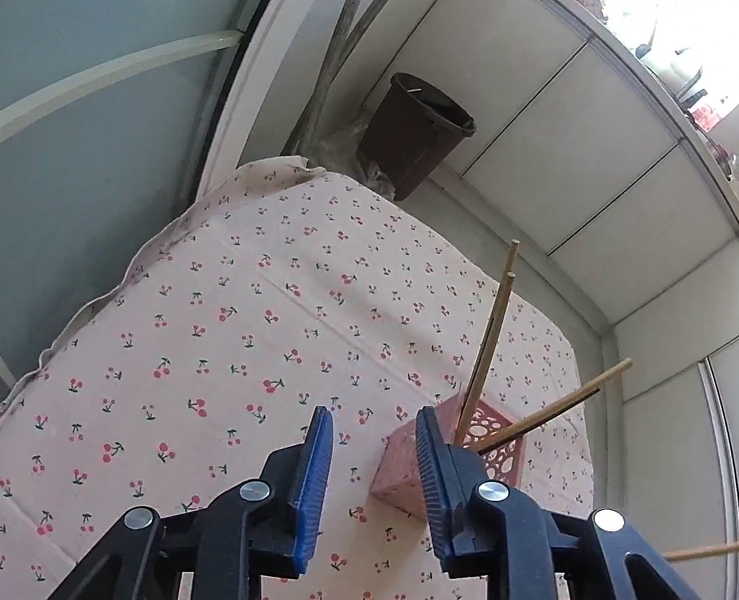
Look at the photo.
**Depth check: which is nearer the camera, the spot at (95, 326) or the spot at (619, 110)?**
The spot at (95, 326).

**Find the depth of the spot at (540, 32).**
80.1 cm.

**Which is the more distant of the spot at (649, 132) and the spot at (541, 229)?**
The spot at (541, 229).

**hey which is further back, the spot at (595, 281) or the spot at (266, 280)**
The spot at (595, 281).

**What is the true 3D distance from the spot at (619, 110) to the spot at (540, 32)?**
31.5 cm.

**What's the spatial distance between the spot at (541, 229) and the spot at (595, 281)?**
28.4 cm.

